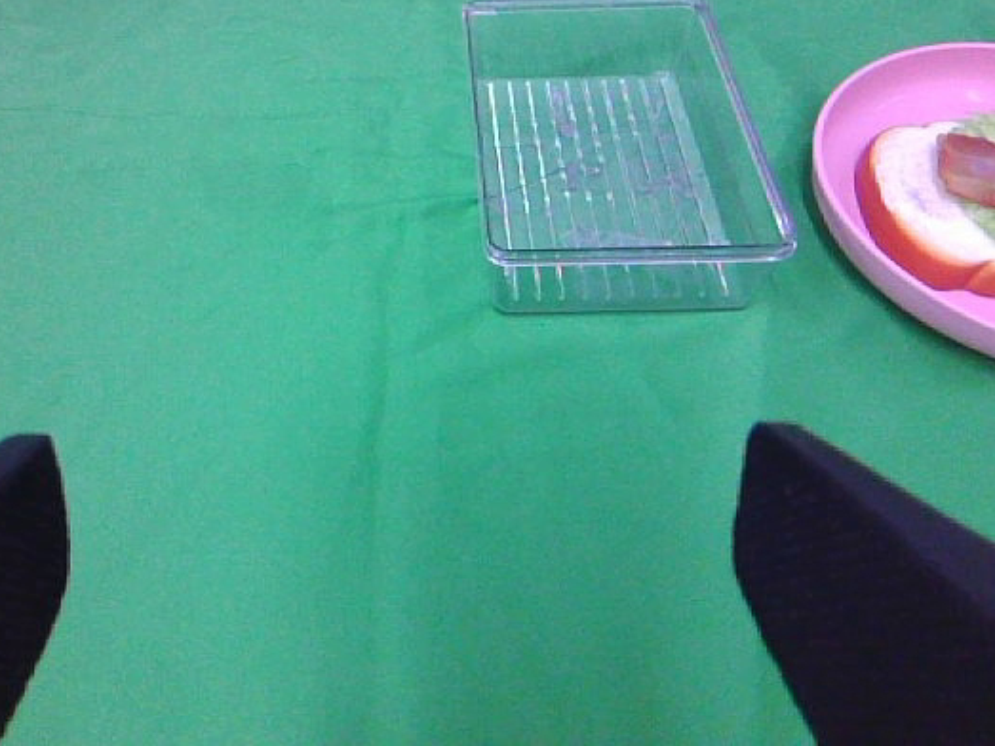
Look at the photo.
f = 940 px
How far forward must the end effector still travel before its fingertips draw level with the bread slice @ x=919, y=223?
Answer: I'd say 12.4 in.
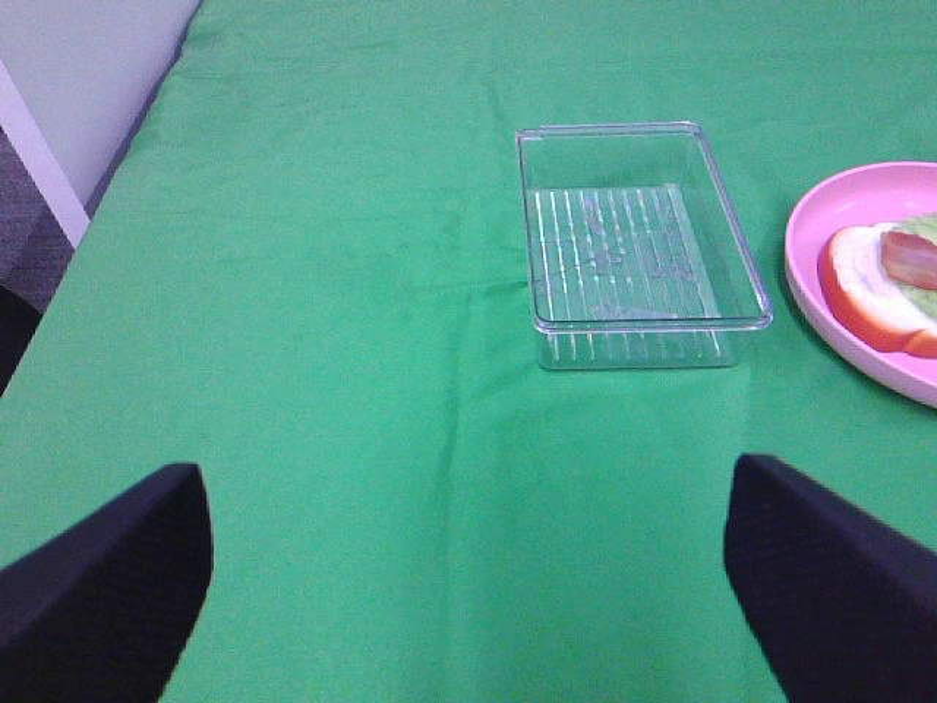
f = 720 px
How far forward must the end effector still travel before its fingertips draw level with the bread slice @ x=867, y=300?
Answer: I'd say 12.4 in.
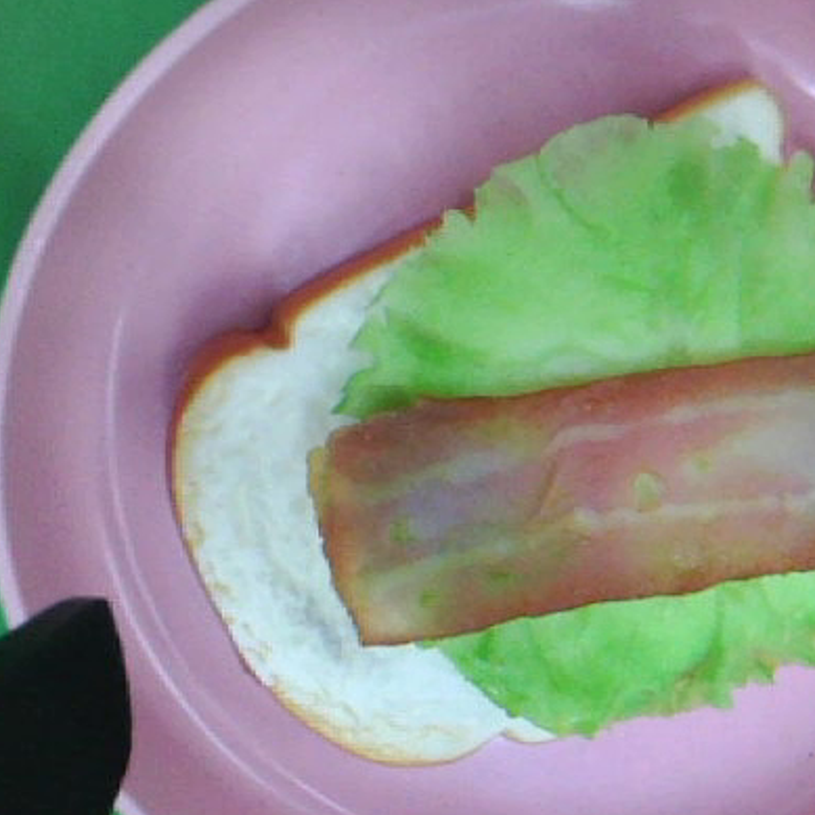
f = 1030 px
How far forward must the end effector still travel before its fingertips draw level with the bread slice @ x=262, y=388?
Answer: I'd say 2.9 in.
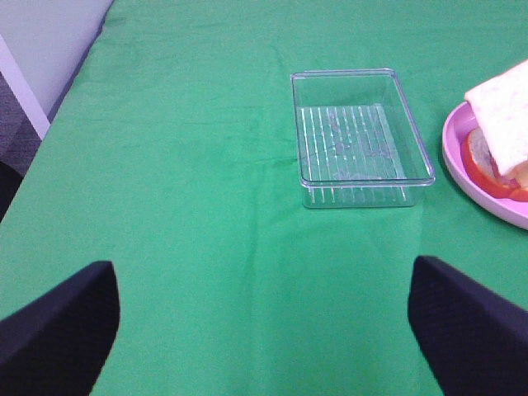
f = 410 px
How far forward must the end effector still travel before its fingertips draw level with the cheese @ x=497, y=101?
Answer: I'd say 12.9 in.
